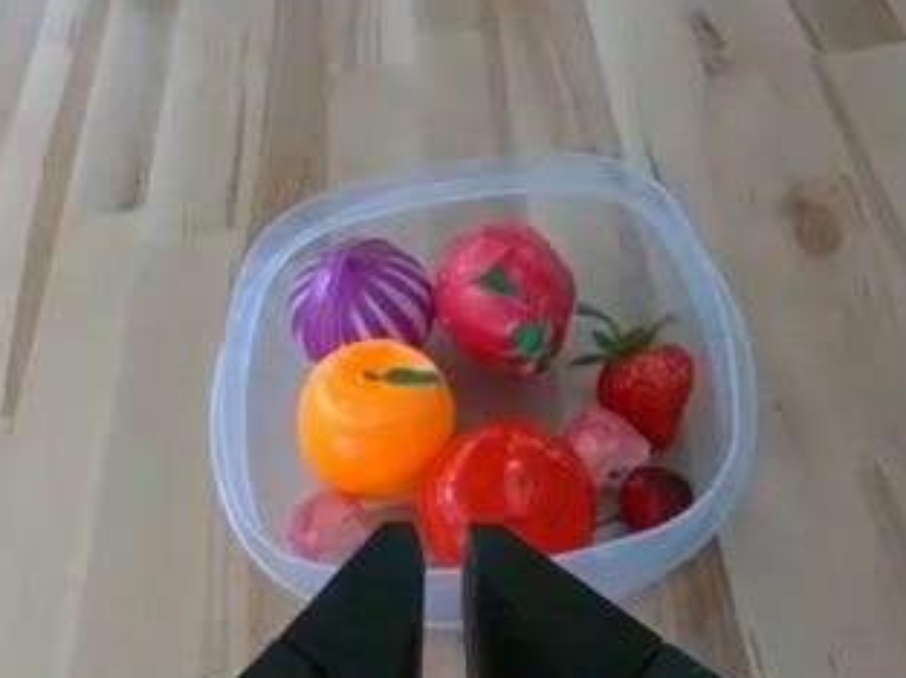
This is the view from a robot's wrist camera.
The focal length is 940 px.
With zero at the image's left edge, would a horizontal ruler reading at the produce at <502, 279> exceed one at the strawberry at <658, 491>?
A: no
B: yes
A: no

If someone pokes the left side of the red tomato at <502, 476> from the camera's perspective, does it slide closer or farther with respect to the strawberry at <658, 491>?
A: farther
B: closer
B: closer

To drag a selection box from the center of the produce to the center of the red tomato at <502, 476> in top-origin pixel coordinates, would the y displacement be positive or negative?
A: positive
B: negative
A: positive

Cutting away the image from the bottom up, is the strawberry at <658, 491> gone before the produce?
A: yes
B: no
A: yes

